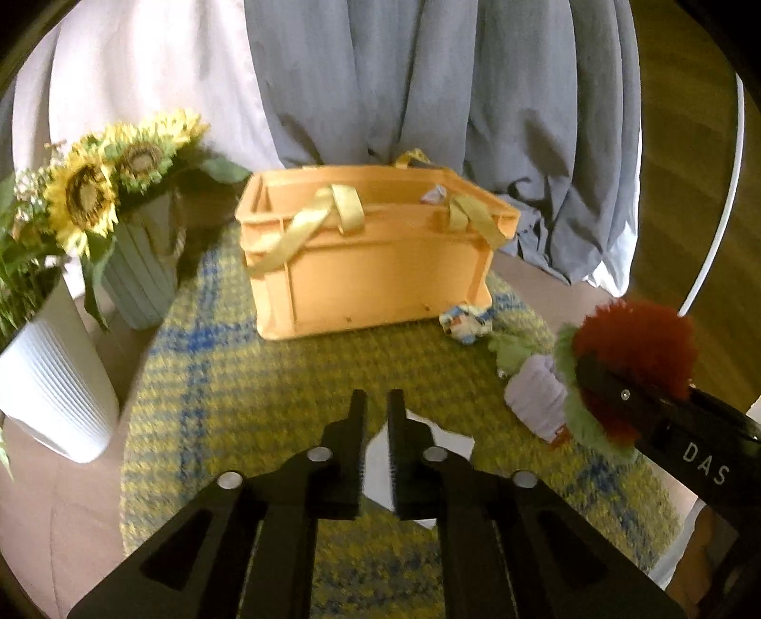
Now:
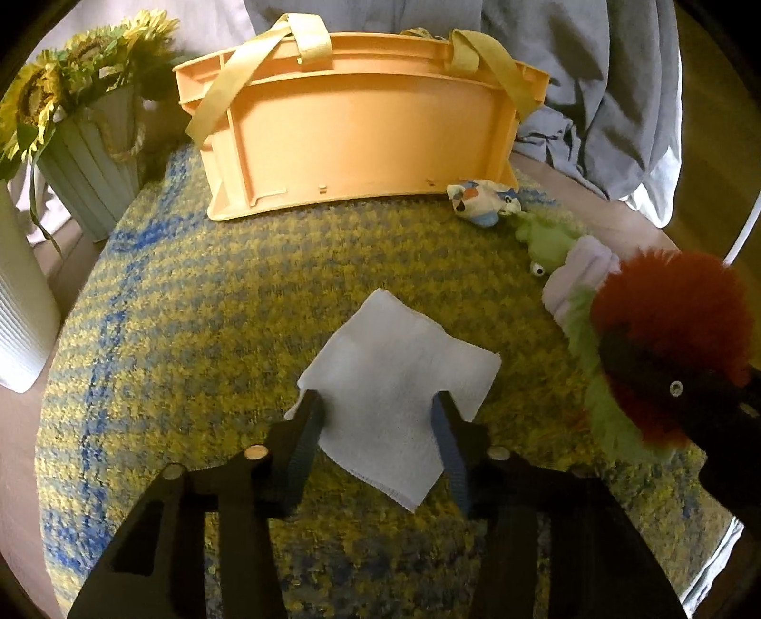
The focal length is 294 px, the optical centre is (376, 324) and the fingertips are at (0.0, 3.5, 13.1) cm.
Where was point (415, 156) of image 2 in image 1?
[417, 291]
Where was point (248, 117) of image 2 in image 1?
[297, 263]
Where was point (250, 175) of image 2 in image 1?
[295, 306]
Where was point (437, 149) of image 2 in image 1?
[432, 284]
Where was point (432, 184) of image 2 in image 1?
[427, 308]
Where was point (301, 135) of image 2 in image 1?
[336, 280]
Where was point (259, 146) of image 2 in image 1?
[305, 286]
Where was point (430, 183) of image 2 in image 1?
[426, 308]
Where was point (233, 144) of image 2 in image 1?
[286, 283]
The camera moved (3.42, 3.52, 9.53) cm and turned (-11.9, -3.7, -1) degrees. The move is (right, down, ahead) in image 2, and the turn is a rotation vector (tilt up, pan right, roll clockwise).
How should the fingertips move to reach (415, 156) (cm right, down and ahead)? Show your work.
Match in image 1: (417, 291)
Lens distortion: too large to triangulate
Estimated depth ≈ 21.1 cm
Right of the camera ≈ 3.2 cm
Down from the camera ≈ -13.7 cm
Offset = (right, down, depth) - fingertips = (3.2, -13.7, 21.1) - (0.0, 3.5, 13.1) = (3.2, -17.2, 8.0) cm
Between the fingers? no
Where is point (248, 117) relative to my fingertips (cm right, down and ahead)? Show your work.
Match in image 1: (297, 263)
Lens distortion: too large to triangulate
Estimated depth ≈ 15.0 cm
Right of the camera ≈ -8.9 cm
Down from the camera ≈ -14.2 cm
Offset = (right, down, depth) - fingertips = (-8.9, -14.2, 15.0) - (0.0, 3.5, 13.1) = (-8.9, -17.7, 1.9) cm
Between the fingers? no
